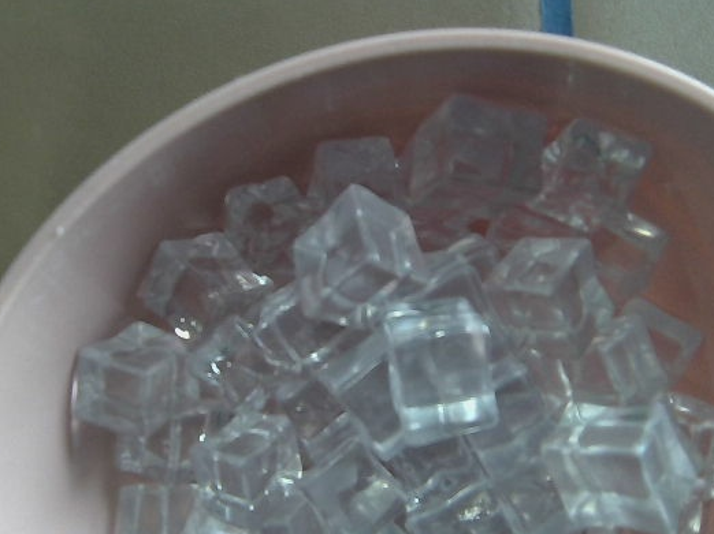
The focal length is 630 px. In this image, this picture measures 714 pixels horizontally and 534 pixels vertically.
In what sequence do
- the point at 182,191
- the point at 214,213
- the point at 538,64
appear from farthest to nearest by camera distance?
the point at 214,213, the point at 182,191, the point at 538,64

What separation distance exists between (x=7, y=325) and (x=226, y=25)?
12.5 centimetres

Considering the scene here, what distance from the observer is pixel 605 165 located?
0.470ft

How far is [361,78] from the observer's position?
0.117 metres

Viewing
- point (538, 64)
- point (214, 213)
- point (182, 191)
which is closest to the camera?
point (538, 64)

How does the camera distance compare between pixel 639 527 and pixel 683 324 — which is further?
pixel 683 324

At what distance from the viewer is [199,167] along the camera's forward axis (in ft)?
0.430

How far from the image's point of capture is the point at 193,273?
0.527 feet

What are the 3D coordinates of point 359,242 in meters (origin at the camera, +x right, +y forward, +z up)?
(0.000, 0.142, 0.006)

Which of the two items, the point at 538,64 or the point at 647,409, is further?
the point at 647,409

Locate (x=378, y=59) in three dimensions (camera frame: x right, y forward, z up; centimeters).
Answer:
(0.4, 10.8, 3.5)

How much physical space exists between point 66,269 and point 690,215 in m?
0.140

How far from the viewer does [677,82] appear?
0.113 m

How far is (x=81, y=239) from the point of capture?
0.375 ft

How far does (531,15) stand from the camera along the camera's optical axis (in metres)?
0.207

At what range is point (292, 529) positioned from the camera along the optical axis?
0.542 feet

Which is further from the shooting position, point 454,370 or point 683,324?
point 683,324

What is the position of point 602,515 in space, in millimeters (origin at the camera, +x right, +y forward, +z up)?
(56, 147, -57)

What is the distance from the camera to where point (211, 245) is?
162mm

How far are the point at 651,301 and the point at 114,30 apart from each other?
179 millimetres

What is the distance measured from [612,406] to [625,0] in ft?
0.438

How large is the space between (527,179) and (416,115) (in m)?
0.030

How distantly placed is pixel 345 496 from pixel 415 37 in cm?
11.6
